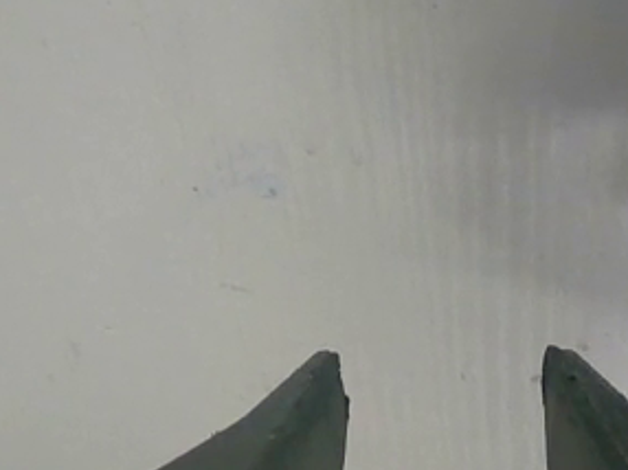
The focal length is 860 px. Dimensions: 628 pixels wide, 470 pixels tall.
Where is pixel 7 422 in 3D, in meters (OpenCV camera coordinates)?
(-0.116, 0.072, 0.347)

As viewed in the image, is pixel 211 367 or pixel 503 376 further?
pixel 211 367

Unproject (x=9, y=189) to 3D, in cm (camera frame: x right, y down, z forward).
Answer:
(-8.7, -1.3, 26.6)

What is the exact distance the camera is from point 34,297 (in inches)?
11.43

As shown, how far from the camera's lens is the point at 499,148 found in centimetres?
17.2

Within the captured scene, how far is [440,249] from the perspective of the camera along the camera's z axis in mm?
194

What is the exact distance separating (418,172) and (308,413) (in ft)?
0.28

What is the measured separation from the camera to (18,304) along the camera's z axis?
29.7 centimetres

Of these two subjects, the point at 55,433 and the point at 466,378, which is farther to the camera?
the point at 55,433

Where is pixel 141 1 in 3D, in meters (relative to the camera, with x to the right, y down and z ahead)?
(-0.038, -0.052, 0.202)

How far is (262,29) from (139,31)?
0.113 ft

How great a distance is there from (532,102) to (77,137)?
0.13 metres

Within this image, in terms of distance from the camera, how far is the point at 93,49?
21.8cm

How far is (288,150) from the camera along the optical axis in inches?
7.96

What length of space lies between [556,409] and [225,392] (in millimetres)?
155

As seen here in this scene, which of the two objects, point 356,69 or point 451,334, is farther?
point 451,334

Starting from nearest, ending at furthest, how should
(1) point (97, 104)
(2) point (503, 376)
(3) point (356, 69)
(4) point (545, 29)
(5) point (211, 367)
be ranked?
(4) point (545, 29) < (3) point (356, 69) < (2) point (503, 376) < (1) point (97, 104) < (5) point (211, 367)

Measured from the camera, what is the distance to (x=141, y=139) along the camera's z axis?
8.88 inches

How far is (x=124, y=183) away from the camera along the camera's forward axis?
0.24 metres

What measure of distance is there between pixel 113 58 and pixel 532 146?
0.11m

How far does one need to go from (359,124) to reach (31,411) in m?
0.20

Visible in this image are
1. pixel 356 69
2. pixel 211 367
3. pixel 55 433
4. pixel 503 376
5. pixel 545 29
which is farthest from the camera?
pixel 55 433

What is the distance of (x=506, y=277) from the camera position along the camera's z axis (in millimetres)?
188
